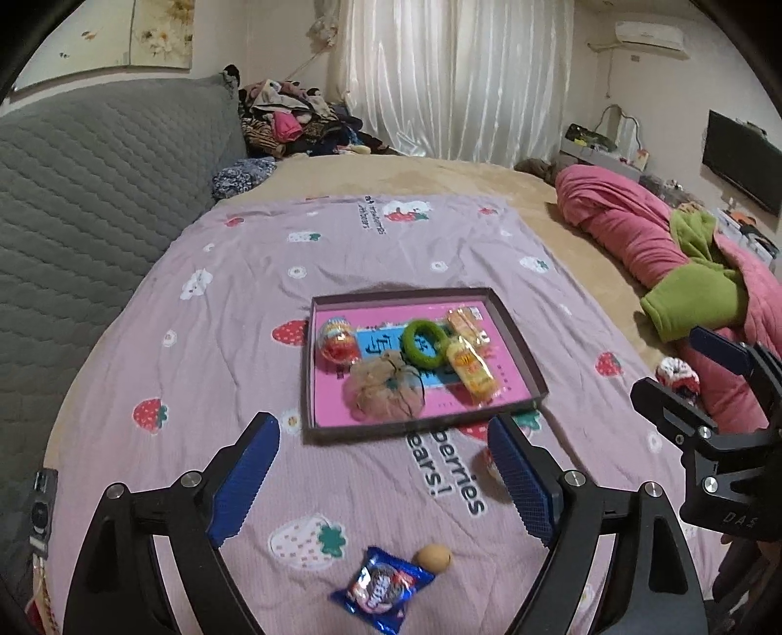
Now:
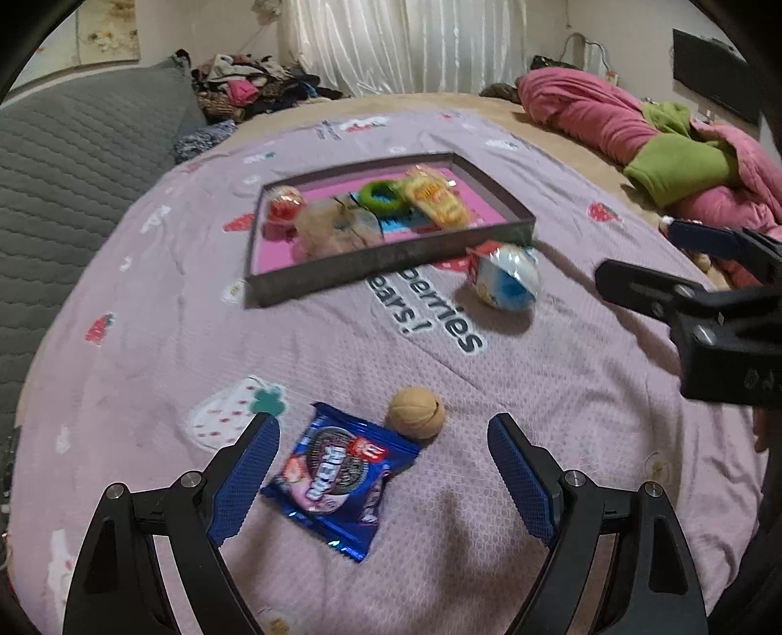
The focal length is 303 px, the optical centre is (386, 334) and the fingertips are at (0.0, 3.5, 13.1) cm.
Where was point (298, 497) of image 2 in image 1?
[362, 605]
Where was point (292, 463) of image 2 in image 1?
[357, 584]
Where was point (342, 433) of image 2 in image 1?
[389, 569]
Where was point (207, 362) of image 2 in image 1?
[277, 492]
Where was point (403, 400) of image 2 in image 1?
[428, 554]
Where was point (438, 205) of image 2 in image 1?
[473, 375]
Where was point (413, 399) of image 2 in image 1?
[435, 554]
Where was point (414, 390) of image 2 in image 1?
[435, 546]
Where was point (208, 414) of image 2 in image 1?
[285, 539]
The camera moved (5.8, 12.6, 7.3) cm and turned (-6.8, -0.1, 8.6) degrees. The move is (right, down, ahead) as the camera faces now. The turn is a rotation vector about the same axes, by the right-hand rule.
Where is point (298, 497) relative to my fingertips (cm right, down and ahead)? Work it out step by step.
Match in image 1: (362, 605)
Lens distortion: too large to triangulate
Depth: about 13.3 cm
Right of the camera: about -4.5 cm
Down from the camera: about 8.3 cm
From the fingertips = (right, down, depth) - fingertips = (-4.5, 8.3, 13.3) - (0.0, 3.5, 13.1) = (-4.5, 4.8, 0.2) cm
Is that point where the fingertips would close? no
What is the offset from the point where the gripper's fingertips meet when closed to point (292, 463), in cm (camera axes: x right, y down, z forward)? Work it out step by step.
Match in image 1: (357, 584)
Lens distortion: too large to triangulate
Depth: about 14.9 cm
Right of the camera: about -5.1 cm
Down from the camera: about 7.0 cm
From the fingertips = (right, down, depth) - fingertips = (-5.1, 7.0, 14.9) - (0.0, 3.5, 13.1) = (-5.1, 3.5, 1.8) cm
Is that point where the fingertips would close? no
